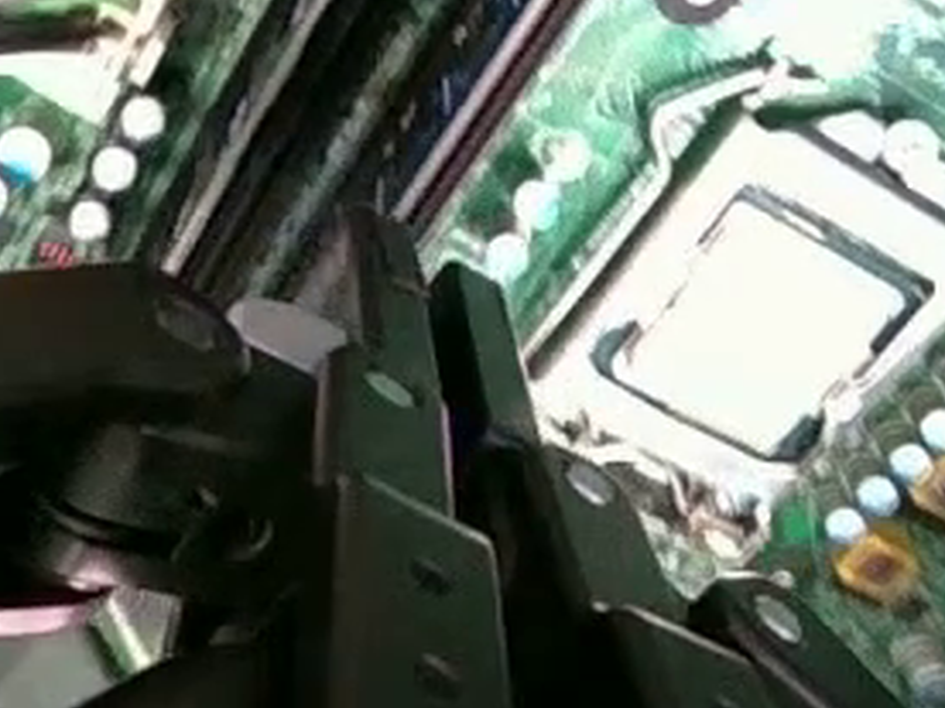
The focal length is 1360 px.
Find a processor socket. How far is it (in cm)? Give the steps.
Position in the image: (789, 278)
Endpoints: (645, 460), (880, 171)
Span in the image = sqrt((880 - 645)^2 + (460 - 171)^2) = 372 px
Physical span ≈ 5.6 cm
Distance = focal length * physical span / span in the image = 1360 * 5.6 / 372 = 20.5 cm
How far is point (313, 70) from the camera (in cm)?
18.6
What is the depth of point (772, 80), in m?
0.187
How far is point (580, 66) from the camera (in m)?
0.189
